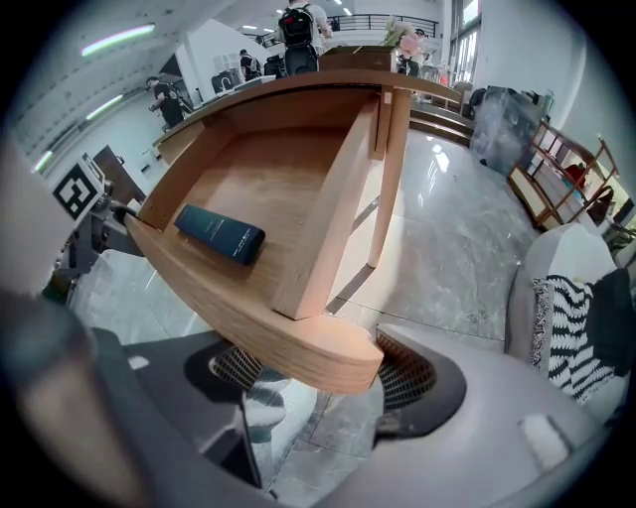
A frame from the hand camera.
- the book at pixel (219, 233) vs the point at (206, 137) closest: book at pixel (219, 233)
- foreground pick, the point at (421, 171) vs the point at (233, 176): point at (233, 176)
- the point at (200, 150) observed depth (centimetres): 22.4
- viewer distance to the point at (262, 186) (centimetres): 19.4
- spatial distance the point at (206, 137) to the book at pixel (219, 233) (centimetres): 26.4
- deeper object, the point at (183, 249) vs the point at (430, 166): point at (430, 166)
